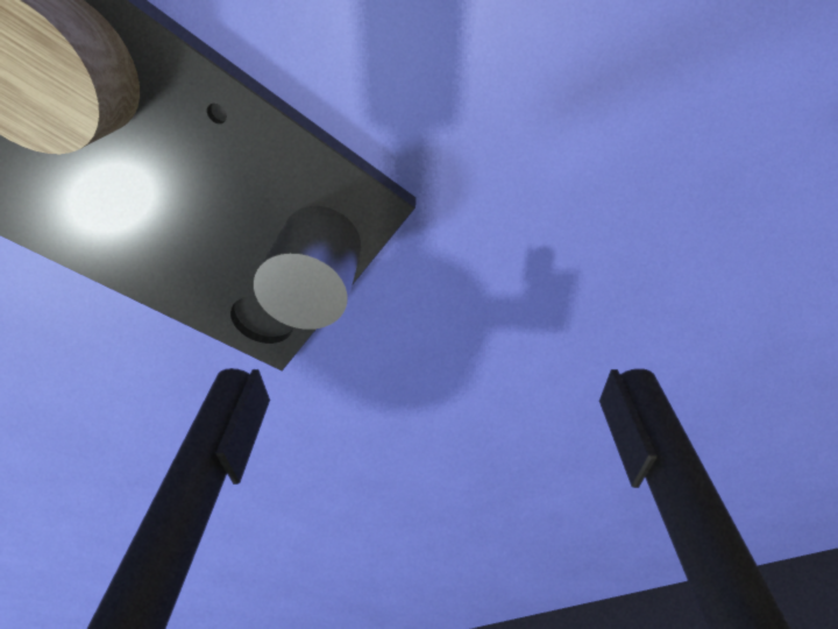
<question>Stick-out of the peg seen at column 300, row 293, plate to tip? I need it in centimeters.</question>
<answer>3.7 centimetres</answer>
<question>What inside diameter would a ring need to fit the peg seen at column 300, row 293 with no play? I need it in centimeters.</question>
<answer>3.3 centimetres</answer>
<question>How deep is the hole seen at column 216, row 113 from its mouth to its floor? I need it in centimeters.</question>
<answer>0.4 centimetres</answer>
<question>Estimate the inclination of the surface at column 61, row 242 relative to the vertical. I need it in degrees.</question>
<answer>90°</answer>
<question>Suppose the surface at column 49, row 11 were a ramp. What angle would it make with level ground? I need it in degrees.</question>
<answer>90°</answer>
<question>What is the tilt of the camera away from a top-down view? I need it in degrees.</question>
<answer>39°</answer>
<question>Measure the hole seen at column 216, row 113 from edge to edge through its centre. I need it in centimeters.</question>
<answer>0.7 centimetres</answer>
